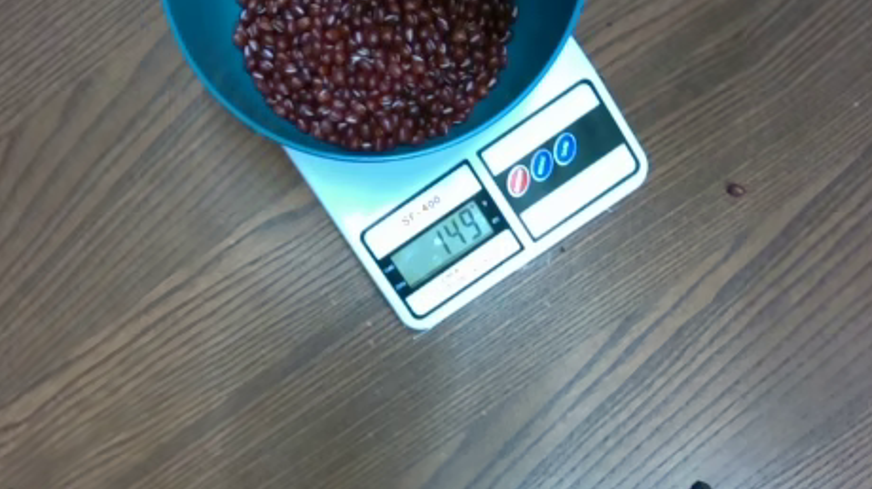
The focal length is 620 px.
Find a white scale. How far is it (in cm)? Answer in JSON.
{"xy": [448, 217], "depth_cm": 32.1}
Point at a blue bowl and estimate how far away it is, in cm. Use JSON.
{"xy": [537, 29], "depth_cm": 26.7}
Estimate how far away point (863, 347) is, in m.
0.334
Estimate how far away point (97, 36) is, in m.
0.342
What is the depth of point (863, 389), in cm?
33.4
